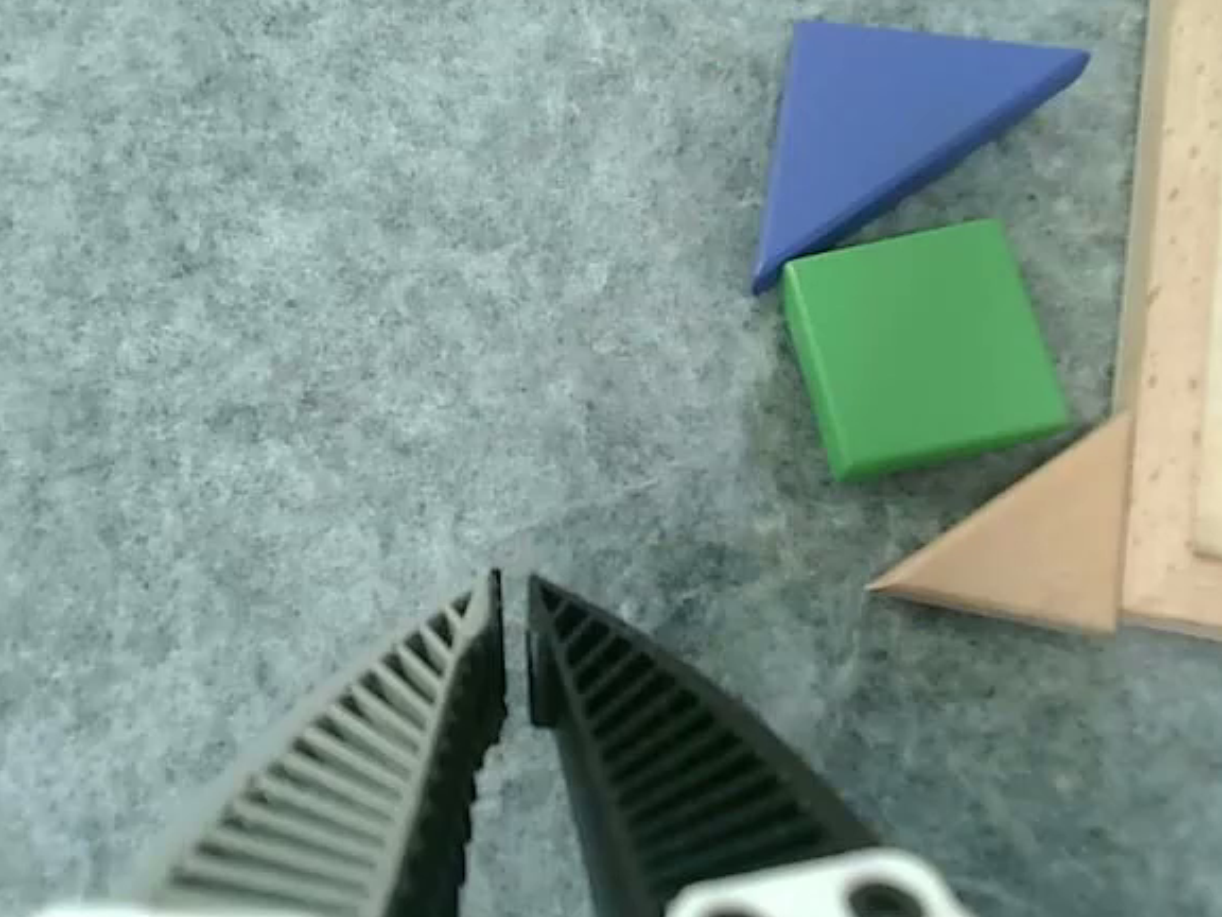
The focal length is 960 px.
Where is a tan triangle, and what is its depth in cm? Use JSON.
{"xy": [1032, 552], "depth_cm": 13.9}
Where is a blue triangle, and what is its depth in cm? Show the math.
Position in the image: (883, 122)
Edges: (824, 22), (928, 182)
Size in pixels = sqrt((928 - 824)^2 + (182 - 22)^2) = 191 px
True size ≈ 3.2 cm
Depth = focal length * true size / size in pixels = 960 * 3.2 / 191 = 16.1 cm
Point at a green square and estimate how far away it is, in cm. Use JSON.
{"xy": [926, 349], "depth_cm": 14.6}
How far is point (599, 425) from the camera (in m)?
0.156
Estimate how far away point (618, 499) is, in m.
0.153
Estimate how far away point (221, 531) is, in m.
0.155
